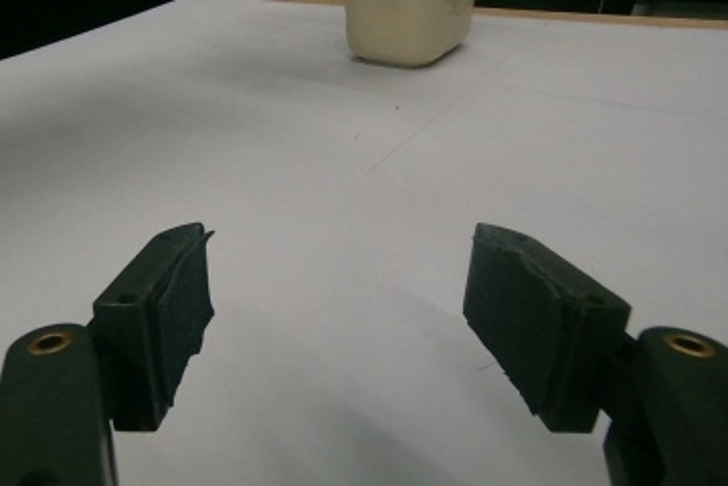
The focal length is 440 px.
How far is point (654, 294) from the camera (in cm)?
15.1
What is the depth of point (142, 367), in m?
0.070
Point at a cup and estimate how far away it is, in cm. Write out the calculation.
Location: (405, 31)
Edges: (346, 34), (468, 34)
Size in pixels = 468 - 346 = 122 px
Real size ≈ 9.3 cm
Distance from the camera = focal length × real size / size in pixels = 440 × 9.3 / 122 = 33.5 cm
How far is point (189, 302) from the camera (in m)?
0.087
